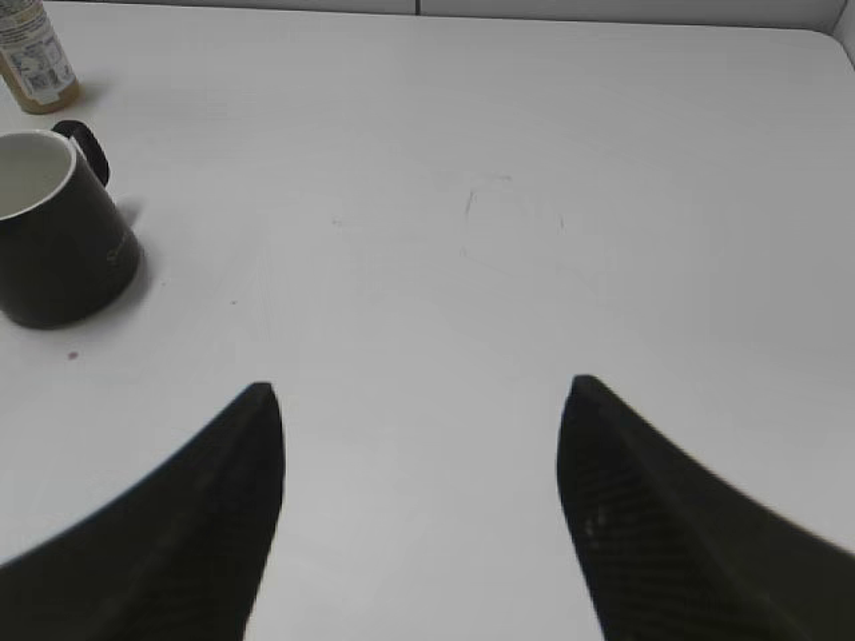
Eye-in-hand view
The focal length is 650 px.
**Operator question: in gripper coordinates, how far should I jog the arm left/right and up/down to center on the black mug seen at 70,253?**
Move the gripper 197 millimeters left and 60 millimeters down.

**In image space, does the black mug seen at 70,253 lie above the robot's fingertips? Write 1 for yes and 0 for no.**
1.

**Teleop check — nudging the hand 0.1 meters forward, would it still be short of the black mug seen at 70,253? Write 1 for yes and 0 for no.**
1

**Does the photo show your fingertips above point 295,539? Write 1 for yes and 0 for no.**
1.

